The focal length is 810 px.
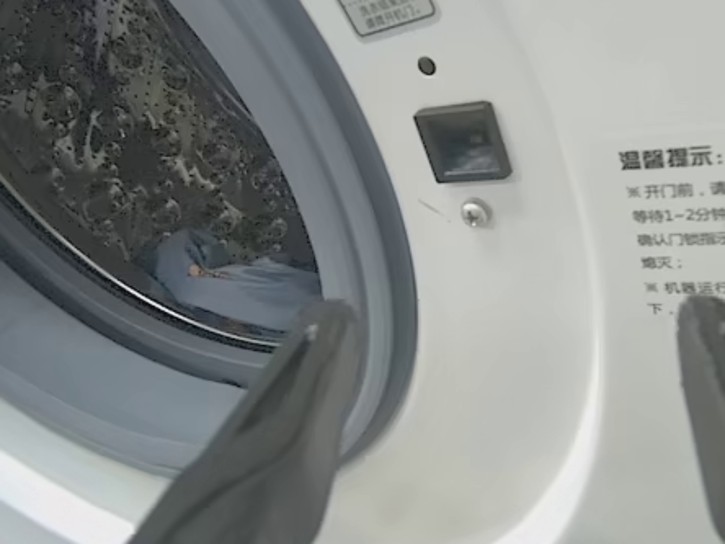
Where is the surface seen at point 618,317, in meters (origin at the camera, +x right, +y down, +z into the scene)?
(0.064, 0.012, 0.198)

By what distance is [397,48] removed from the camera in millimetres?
202

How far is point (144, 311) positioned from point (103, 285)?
0.027 m

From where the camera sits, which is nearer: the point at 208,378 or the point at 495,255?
the point at 495,255

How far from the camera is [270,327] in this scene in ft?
1.515

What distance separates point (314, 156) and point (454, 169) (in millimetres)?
43

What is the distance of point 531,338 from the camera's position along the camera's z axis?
0.798 feet

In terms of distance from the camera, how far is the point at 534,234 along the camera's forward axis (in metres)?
0.217

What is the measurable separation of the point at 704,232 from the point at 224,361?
333 mm

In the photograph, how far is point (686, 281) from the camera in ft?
0.593

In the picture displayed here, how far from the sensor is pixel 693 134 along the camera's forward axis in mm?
157

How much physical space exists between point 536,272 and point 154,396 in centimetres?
28.2

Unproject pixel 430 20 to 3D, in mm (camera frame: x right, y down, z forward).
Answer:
(16, -61, 192)

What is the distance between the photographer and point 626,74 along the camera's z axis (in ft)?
0.515

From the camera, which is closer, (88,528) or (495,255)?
(495,255)

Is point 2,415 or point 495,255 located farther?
point 2,415

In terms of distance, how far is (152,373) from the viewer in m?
0.465

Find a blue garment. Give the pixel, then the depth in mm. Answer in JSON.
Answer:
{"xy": [239, 280], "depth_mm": 489}
